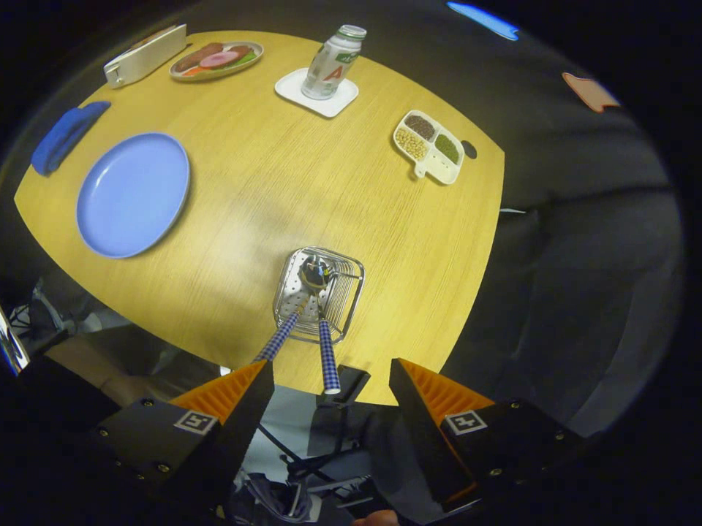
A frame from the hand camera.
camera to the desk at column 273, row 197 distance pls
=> About 30.2 cm.
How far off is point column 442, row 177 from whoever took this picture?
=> About 38.1 cm.
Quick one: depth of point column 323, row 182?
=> About 32.7 cm.
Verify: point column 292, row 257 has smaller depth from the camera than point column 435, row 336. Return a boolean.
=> True
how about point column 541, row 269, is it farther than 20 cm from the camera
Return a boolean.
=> True
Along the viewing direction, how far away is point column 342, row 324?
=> About 32.7 cm.
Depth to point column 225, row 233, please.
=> About 27.9 cm.
